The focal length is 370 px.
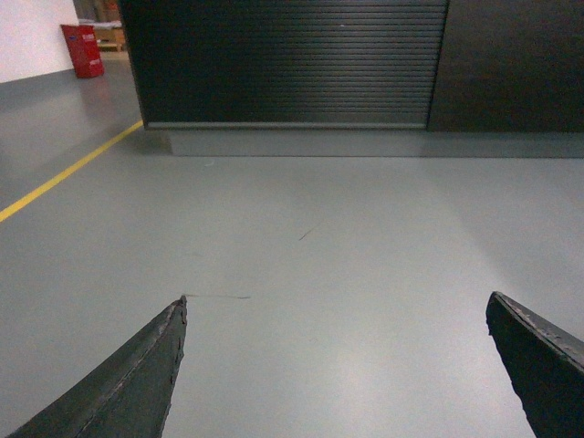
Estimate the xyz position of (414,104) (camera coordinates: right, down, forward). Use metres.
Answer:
(0.526, -0.559, 1.683)

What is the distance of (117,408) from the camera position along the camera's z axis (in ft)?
0.226

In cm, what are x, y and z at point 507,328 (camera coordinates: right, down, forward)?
(5.0, 2.5, 8.8)

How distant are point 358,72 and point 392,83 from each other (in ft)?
0.541

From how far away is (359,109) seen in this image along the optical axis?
1731mm

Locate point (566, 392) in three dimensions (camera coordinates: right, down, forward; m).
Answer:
(0.053, 0.033, 0.073)

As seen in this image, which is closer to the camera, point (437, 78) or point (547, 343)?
point (547, 343)

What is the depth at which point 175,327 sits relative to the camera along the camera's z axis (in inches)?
3.59

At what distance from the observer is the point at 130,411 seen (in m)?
0.073

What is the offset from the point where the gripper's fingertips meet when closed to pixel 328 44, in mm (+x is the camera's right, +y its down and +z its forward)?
(113, -820, 1502)

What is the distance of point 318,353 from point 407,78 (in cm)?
132.3

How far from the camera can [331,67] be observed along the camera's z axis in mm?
1648

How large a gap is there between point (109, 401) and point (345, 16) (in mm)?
1739

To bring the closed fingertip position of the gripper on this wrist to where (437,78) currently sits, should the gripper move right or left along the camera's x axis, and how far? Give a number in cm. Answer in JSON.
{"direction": "right", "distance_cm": 59.2}

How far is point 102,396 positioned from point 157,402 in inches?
0.76

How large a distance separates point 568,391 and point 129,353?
0.090 meters

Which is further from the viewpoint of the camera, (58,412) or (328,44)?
(328,44)

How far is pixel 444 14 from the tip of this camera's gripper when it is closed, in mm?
1735

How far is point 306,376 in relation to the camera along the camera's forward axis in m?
0.767

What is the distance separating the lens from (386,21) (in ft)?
5.002

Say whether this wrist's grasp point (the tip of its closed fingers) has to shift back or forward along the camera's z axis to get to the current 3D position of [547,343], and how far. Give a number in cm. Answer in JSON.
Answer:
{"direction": "back", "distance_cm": 2.5}

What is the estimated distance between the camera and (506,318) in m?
0.089

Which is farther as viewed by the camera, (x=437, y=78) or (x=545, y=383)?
(x=437, y=78)

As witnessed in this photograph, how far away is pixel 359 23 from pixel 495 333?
5.613 ft

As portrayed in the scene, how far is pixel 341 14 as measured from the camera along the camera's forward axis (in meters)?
1.523
